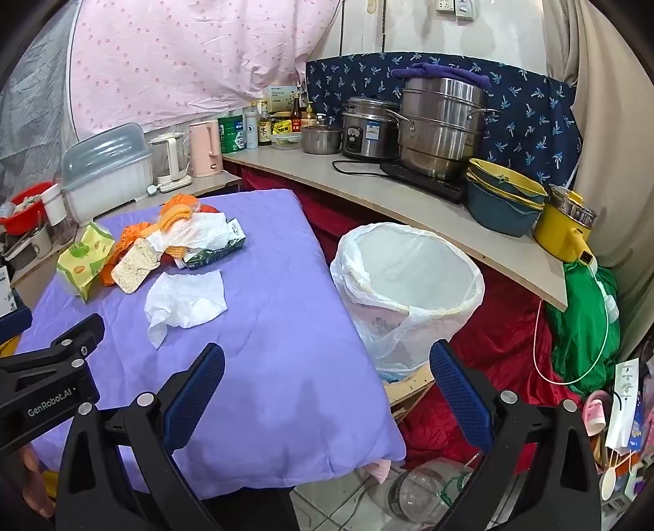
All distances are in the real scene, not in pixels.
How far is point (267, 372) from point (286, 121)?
1.233m

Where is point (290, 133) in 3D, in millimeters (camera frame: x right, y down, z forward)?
(-190, -696, 1101)

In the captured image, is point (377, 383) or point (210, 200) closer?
point (377, 383)

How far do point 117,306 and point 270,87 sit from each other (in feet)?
4.380

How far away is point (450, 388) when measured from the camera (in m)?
0.085

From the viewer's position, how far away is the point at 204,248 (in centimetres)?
37.2

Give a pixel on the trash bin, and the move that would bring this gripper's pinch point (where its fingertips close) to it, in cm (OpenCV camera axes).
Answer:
(408, 286), offset (18.4, -0.9, 43.7)

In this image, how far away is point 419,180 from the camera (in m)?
0.670

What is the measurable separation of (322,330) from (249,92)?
4.291 ft

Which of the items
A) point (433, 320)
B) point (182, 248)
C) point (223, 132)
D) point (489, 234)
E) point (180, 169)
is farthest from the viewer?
point (223, 132)

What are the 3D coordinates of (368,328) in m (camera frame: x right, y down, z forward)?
(0.061, 0.083, 0.383)

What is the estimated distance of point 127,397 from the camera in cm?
20.4

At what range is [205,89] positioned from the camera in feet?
2.764

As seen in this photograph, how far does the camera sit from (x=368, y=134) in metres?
0.829

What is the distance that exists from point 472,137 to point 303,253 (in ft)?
1.918

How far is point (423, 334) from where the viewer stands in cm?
34.2

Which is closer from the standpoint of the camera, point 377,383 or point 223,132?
point 377,383

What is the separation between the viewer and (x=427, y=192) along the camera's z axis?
684 millimetres
